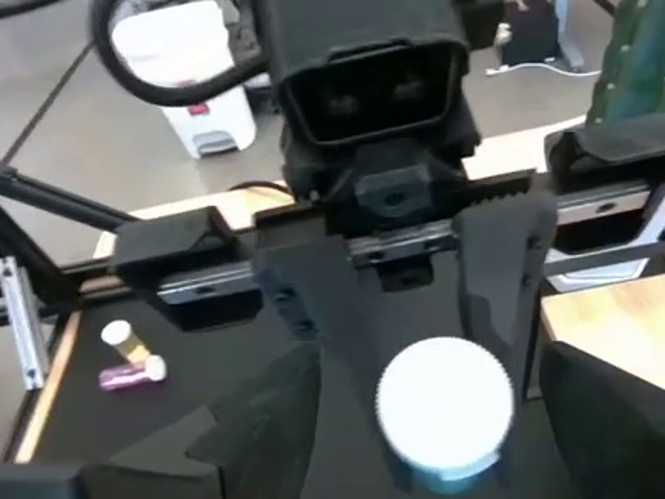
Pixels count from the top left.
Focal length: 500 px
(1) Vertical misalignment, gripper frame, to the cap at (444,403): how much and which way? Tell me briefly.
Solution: It's 0.5 cm down.
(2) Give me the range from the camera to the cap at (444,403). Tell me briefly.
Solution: It's roughly 10.2 cm from the lens.
